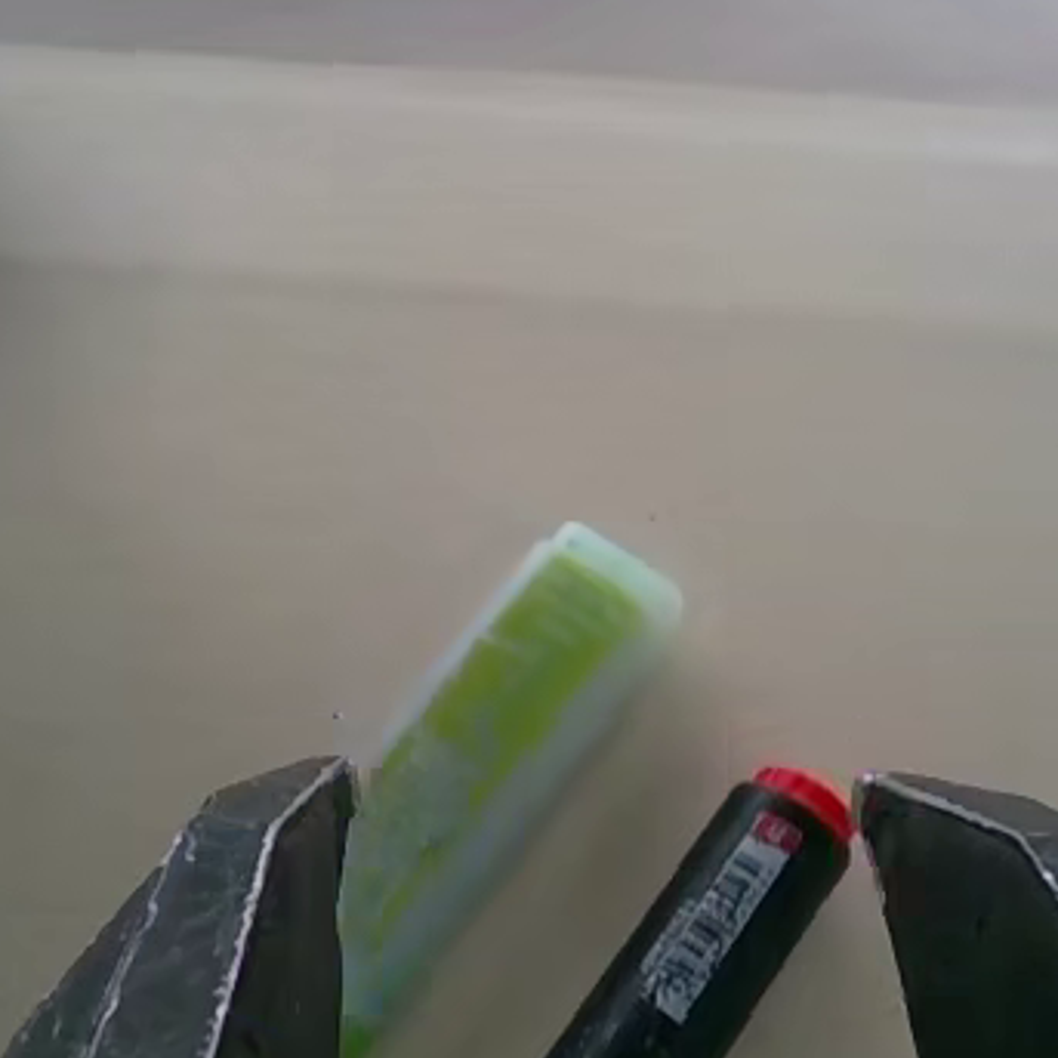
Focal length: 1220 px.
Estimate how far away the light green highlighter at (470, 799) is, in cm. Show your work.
Physical span: about 2.3 cm
Opposite edges: (387, 738), (524, 838)
Apparent span = sqrt((524 - 387)^2 + (838 - 738)^2) = 170 px
Distance = focal length * physical span / apparent span = 1220 * 2.3 / 170 = 16.5 cm
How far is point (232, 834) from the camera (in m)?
0.08
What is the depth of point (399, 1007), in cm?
15.1
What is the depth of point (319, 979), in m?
0.08
